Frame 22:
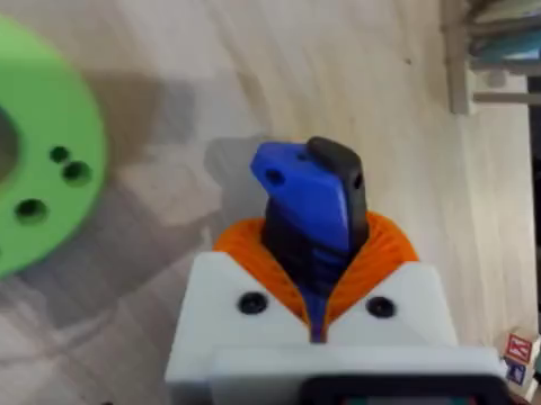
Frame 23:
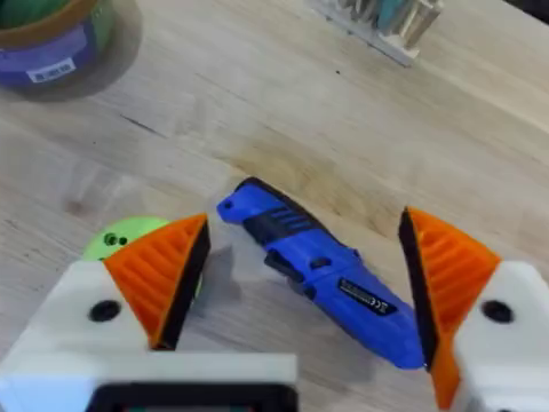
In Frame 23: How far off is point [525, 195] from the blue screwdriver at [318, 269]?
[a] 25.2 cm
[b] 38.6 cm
[a]
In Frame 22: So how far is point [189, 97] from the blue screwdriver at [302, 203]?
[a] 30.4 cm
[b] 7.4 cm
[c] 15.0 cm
[b]
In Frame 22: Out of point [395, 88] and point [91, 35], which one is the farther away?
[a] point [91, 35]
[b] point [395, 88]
[b]
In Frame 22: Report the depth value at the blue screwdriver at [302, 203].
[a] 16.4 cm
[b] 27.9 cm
[a]
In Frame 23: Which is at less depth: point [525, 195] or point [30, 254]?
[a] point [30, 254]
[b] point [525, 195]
[a]
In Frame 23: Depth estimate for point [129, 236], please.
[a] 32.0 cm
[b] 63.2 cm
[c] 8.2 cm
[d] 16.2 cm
[a]
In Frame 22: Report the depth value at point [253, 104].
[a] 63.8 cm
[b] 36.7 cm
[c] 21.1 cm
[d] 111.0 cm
[c]
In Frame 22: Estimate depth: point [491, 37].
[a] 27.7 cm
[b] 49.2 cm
[a]
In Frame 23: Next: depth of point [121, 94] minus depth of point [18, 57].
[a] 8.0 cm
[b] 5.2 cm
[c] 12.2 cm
[a]
